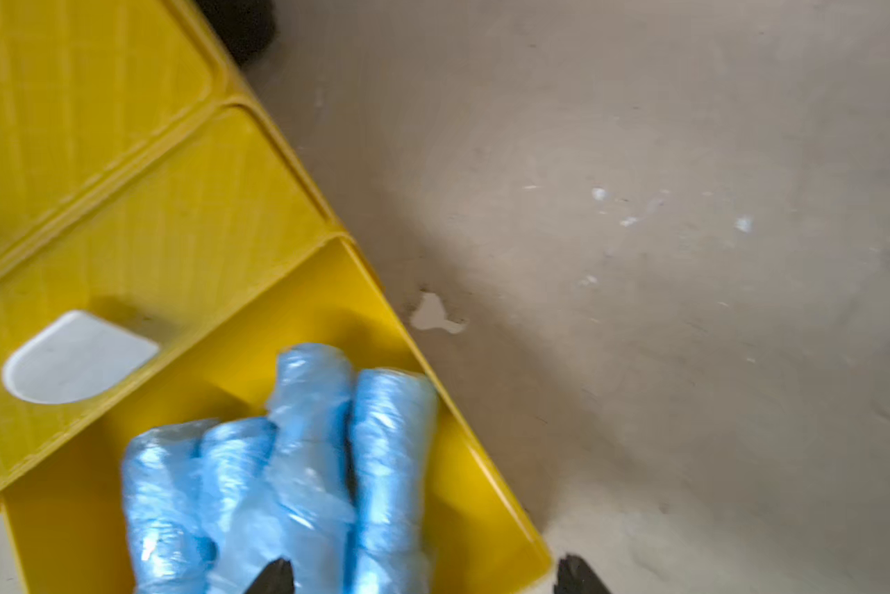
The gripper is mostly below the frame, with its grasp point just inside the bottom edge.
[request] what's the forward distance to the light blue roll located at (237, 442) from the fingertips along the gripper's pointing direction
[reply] Looks like 10.4 cm.
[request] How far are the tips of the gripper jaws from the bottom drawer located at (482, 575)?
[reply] 13.6 cm, roughly.
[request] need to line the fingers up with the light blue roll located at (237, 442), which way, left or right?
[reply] Should be left.
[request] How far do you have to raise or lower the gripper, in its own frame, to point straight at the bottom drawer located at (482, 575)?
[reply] The TCP, moving up or down in the end effector's frame to center on the bottom drawer located at (482, 575), needs to go 10.6 cm down.
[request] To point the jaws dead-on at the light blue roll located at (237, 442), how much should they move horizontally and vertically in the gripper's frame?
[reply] Shift 8.6 cm to the left and 5.5 cm down.
